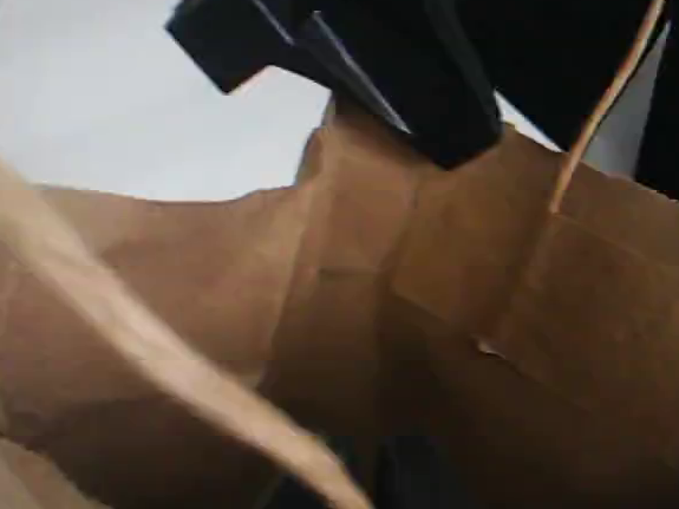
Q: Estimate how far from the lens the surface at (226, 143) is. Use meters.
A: 0.681 m
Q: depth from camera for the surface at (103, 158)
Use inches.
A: 26.0 in
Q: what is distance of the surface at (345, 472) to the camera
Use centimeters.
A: 10.3 cm
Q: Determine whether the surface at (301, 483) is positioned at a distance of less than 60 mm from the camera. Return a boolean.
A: False
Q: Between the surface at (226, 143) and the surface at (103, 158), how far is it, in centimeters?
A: 7.6 cm
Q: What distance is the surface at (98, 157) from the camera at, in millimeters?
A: 660 mm
